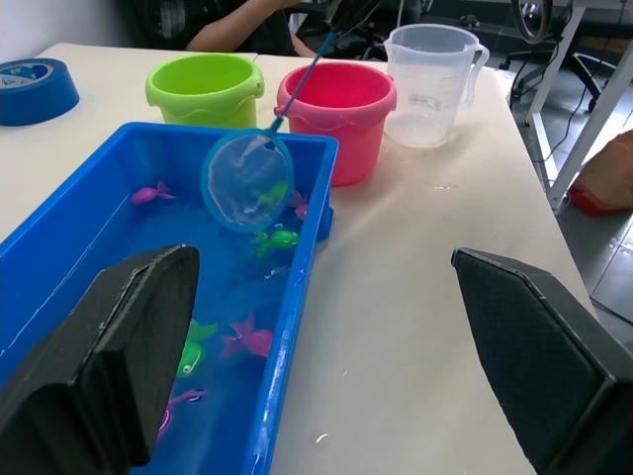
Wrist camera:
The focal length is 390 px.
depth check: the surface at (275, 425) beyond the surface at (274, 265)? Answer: no
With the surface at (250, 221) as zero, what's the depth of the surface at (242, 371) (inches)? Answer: about -2.0in
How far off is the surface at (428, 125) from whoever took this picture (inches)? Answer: about 18.4in
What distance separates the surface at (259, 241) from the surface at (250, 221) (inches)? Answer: about 1.4in
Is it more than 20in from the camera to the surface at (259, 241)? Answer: no
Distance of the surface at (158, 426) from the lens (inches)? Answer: about 2.8in
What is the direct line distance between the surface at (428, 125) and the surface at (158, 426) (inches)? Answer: about 18.1in
